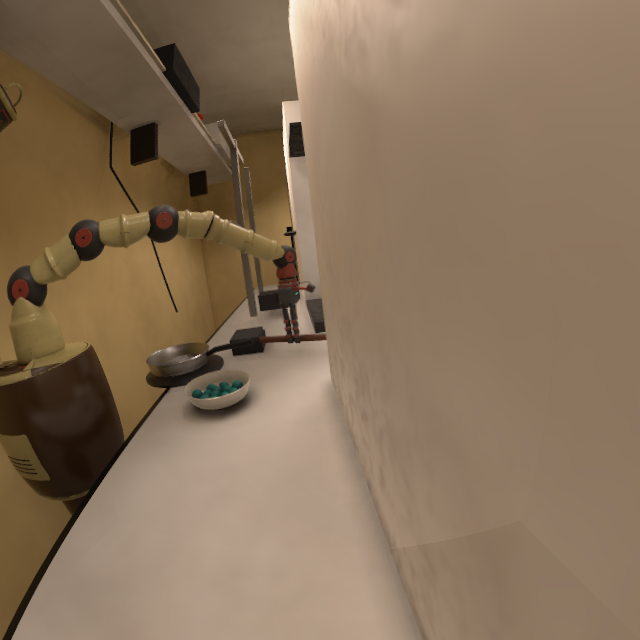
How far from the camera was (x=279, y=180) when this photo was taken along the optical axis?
3.76 metres

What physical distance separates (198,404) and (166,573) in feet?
1.44

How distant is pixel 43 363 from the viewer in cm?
48.1

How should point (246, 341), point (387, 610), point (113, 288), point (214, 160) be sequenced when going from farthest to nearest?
point (214, 160), point (113, 288), point (246, 341), point (387, 610)

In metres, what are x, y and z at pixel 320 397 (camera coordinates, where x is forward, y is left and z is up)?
(0.711, -0.001, -0.190)

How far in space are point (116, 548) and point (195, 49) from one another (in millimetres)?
2882

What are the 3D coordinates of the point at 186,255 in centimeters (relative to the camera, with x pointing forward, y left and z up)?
(320.3, 157.5, 76.1)

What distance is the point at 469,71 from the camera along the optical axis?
0.07 m

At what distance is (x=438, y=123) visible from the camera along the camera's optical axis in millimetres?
100

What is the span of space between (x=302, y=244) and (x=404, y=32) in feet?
5.67

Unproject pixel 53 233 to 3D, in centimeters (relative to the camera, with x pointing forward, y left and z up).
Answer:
(103.9, 136.6, 44.3)

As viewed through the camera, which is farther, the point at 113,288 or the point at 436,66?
the point at 113,288

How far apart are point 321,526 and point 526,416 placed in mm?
366

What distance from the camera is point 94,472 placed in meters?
0.52

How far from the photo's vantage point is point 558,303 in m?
0.06

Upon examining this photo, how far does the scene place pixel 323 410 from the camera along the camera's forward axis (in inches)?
25.56

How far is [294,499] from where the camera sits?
1.287 ft

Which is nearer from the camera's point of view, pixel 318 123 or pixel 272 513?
pixel 272 513

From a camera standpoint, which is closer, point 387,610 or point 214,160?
point 387,610

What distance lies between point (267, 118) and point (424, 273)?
4056mm

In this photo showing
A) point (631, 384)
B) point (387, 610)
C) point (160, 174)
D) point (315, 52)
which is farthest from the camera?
point (160, 174)

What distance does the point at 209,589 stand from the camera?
23.2cm

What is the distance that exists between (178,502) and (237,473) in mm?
119
